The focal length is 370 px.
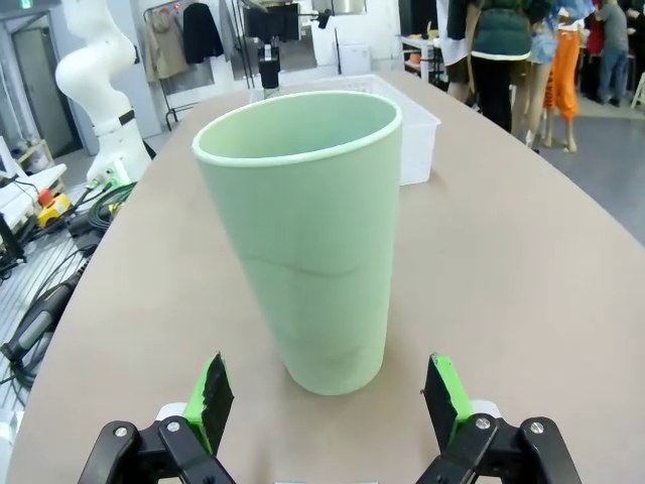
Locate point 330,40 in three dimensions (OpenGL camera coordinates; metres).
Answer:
(0.063, 2.303, -3.472)

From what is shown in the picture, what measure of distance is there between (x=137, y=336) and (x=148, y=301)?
0.130 feet

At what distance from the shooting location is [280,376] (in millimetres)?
229

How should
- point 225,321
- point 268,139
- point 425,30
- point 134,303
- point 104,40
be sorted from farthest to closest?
point 425,30 > point 104,40 > point 134,303 > point 225,321 > point 268,139

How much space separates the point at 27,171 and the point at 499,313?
361.8cm

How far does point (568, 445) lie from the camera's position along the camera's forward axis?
15.8cm

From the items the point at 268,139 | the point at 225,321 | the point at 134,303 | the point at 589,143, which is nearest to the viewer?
the point at 268,139

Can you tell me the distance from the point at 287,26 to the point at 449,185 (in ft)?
1.106

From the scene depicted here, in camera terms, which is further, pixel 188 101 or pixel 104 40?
pixel 188 101

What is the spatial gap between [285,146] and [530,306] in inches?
8.32

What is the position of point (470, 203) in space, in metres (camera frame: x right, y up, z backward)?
(0.155, 0.054, -0.363)

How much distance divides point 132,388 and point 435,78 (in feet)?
10.103

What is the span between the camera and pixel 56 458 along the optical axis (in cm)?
17.9

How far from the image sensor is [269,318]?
0.177 m

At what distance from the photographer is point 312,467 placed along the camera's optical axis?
0.585 feet

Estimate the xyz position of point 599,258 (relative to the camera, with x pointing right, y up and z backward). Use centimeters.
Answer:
(25.6, -0.4, -27.1)

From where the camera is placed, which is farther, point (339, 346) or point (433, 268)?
point (433, 268)

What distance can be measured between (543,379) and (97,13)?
99.7 cm

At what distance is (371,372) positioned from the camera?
0.698 feet

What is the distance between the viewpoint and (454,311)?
255mm

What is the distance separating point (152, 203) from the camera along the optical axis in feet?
1.483

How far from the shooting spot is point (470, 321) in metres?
0.245

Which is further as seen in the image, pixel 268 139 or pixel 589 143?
pixel 589 143
